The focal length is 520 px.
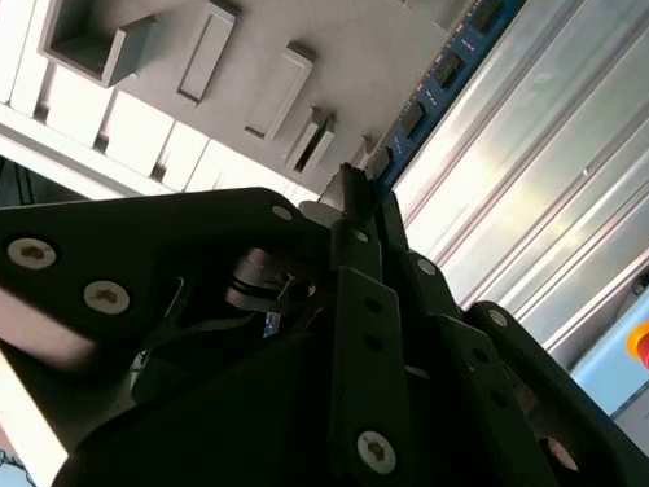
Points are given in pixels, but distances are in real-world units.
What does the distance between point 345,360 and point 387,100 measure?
24.3 centimetres

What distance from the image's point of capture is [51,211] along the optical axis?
84mm

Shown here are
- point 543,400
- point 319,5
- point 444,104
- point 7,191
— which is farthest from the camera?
point 7,191

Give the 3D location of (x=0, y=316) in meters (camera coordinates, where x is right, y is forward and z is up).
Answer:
(-0.045, 0.071, -0.010)

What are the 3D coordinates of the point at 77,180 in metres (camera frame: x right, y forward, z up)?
(-0.165, 0.341, 0.042)

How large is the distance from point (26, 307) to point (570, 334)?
39.9cm

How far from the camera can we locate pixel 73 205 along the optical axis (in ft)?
0.288

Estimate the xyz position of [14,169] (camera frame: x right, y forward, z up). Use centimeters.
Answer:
(-68.3, 112.3, 16.5)

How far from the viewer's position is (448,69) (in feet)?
0.502

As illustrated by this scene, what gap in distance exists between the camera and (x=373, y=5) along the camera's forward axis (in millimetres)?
272

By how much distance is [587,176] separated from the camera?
32.4 centimetres

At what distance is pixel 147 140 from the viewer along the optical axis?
1.070 ft

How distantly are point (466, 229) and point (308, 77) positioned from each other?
147 millimetres

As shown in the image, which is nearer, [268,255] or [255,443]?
[255,443]

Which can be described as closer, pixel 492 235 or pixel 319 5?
pixel 319 5

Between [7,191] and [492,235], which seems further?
[7,191]

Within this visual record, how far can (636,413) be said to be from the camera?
15.19 inches

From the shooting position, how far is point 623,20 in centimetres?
27.5

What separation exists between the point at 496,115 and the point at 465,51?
0.170 meters

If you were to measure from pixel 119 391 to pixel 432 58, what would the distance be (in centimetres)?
26.0

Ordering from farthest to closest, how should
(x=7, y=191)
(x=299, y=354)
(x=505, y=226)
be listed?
(x=7, y=191) → (x=505, y=226) → (x=299, y=354)

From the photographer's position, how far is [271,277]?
0.382 feet

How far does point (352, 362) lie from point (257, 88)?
9.65 inches
